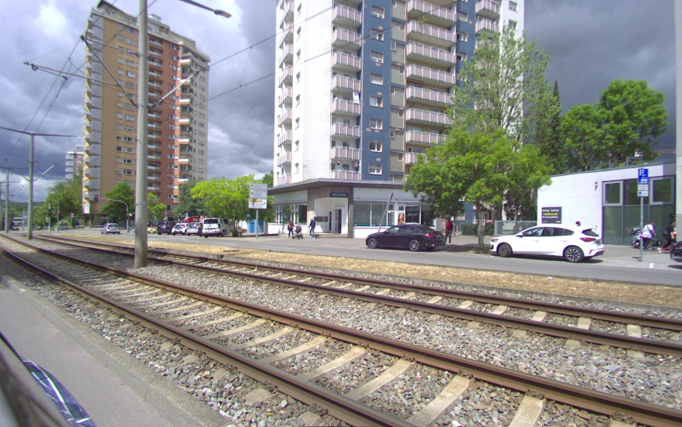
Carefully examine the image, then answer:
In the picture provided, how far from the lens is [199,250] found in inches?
730

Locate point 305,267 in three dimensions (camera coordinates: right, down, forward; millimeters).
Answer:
(-986, 1734, 11586)

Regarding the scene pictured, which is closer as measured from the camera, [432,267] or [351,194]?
[432,267]

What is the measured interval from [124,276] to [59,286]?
1550 millimetres

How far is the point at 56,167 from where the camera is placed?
112ft

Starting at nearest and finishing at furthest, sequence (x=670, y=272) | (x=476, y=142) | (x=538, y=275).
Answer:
(x=538, y=275) → (x=670, y=272) → (x=476, y=142)

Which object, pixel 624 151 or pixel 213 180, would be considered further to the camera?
pixel 624 151

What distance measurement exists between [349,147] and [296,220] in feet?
42.5

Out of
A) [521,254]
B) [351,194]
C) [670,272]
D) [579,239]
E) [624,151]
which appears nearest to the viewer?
[670,272]

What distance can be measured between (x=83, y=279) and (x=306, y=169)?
3275 centimetres

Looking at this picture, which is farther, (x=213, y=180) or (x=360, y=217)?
(x=213, y=180)

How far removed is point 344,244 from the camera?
86.3 ft

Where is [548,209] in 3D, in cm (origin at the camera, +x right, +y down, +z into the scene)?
(1667, -23, 2782)

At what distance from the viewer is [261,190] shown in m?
31.4

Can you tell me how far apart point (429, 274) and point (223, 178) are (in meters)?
30.7

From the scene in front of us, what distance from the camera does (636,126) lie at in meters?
38.9

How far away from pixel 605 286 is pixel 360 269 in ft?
20.0

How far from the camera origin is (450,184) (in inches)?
681

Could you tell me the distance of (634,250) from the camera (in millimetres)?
19652

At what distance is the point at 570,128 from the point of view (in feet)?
136

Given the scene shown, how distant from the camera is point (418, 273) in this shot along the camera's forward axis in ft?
33.1

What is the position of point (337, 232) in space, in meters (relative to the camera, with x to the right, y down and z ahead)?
(0.15, 1.89, 33.22)

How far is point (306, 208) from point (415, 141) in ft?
54.4
